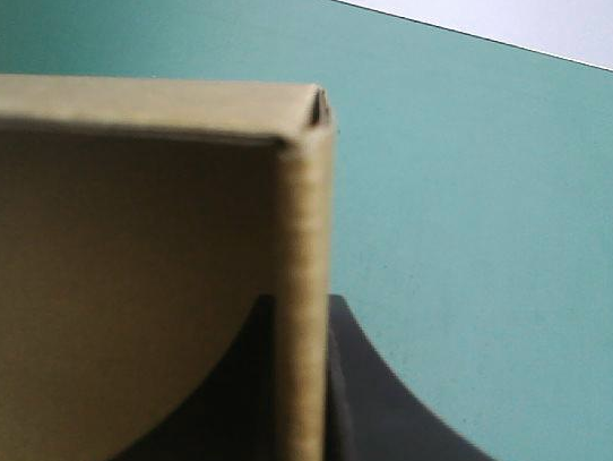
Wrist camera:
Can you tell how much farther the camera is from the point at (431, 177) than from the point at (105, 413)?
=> 31.7 centimeters
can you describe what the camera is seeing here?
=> there's a blurry cardboard-like object with a folded corner very close to the camera on the left. behind it is a flat, plain surface with a pale area past its edge at the top right. dark shapes that look like the gripper's fingers poke in at the bottom.
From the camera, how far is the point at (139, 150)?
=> 15.7 centimeters
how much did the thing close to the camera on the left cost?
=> can't tell from the photo
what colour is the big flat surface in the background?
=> teal green
